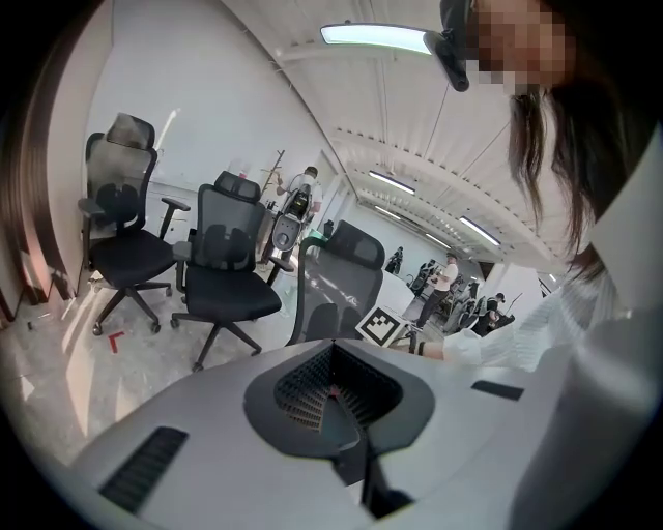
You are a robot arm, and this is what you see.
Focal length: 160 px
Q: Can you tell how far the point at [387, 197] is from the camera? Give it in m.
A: 4.694
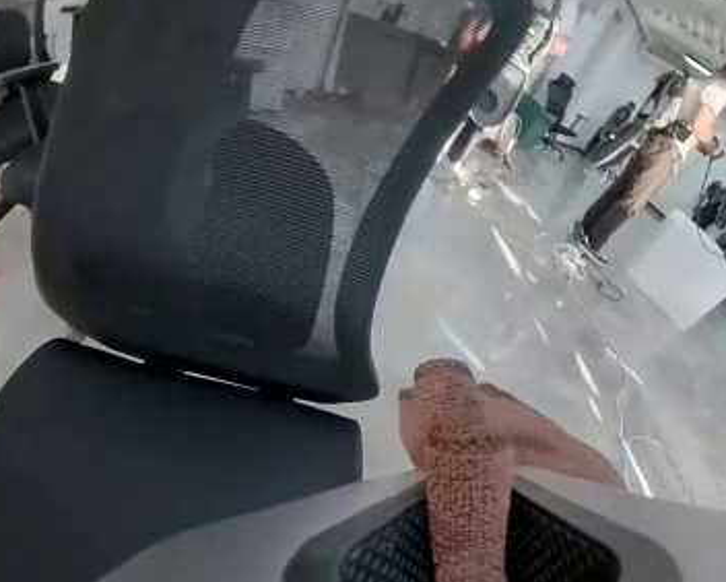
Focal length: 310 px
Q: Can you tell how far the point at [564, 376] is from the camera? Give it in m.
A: 1.084
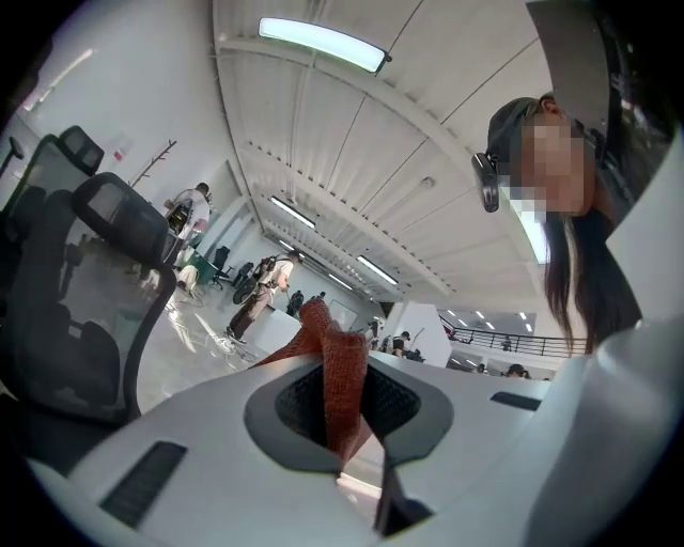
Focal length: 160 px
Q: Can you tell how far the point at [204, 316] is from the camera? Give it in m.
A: 2.122
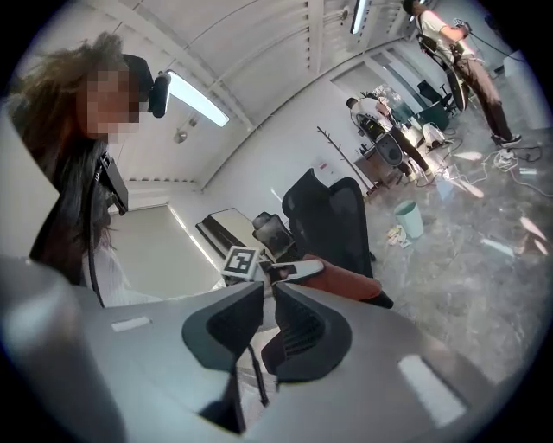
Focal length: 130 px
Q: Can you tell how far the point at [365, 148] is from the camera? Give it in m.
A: 2.222
